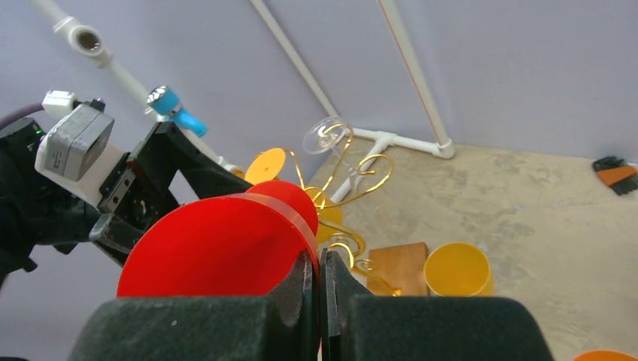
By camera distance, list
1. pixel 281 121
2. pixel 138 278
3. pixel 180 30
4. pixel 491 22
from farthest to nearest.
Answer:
pixel 281 121
pixel 180 30
pixel 491 22
pixel 138 278

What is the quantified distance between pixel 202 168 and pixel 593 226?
0.602 meters

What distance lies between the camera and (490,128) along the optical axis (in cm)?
69.3

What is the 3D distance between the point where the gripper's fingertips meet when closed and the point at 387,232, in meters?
0.604

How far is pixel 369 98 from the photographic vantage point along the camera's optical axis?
860 mm

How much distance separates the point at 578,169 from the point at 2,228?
31.99 inches

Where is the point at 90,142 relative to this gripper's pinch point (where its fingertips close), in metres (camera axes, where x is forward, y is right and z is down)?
(0.073, -0.159, -0.055)

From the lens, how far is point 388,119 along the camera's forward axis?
87.9cm

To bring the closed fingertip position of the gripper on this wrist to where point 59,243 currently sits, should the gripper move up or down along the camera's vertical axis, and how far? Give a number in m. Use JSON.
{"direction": "down", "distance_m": 0.029}

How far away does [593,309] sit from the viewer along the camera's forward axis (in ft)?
1.514

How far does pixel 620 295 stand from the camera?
1.497 ft

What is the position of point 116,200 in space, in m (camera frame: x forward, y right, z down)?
(0.261, -0.168, 0.012)

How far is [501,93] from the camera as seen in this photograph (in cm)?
61.1

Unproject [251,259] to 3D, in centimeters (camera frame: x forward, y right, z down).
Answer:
(14.5, -3.3, 3.3)

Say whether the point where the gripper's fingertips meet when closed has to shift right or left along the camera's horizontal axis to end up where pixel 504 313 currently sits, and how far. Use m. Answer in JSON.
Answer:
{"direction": "right", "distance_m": 0.020}

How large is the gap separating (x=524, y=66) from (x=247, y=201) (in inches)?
23.04

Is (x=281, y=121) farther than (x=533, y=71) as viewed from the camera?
Yes

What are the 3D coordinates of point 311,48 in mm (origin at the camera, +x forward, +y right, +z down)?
(839, -36, -352)

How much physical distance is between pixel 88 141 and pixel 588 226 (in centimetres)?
67.8

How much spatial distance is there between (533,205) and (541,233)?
0.060 metres

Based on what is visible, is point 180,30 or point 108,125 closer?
point 108,125

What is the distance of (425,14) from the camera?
0.576 metres

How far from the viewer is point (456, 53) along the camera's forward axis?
23.68 inches

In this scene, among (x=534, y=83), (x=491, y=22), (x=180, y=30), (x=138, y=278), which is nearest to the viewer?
(x=138, y=278)

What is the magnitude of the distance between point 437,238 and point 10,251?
2.062 ft

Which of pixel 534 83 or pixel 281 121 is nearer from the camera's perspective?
pixel 534 83

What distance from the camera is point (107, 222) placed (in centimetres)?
23.1
